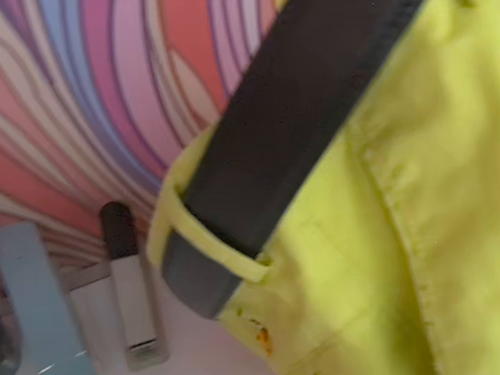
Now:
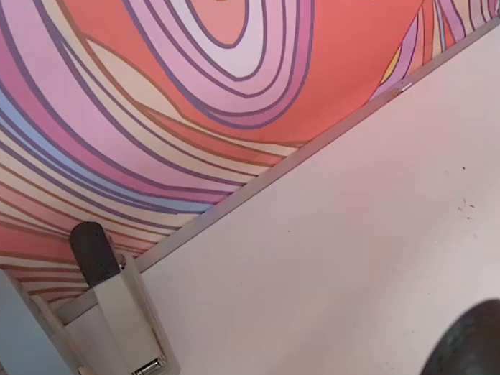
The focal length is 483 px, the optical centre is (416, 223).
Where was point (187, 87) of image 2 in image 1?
hidden
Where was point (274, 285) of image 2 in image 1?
hidden
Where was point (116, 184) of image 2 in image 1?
[153, 176]
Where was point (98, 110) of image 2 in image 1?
[160, 108]
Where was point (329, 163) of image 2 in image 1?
hidden
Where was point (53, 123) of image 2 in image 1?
[120, 110]
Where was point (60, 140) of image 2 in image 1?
[120, 125]
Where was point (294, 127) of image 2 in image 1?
hidden
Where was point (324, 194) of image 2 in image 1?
hidden
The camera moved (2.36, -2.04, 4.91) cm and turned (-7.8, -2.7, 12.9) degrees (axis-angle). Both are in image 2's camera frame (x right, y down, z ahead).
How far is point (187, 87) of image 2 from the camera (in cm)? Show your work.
In image 1: hidden, so can't triangulate
Depth by eye ≈ 46.6 cm
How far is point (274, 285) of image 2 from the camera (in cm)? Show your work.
In image 1: hidden, so can't triangulate
Depth by eye ≈ 47.2 cm
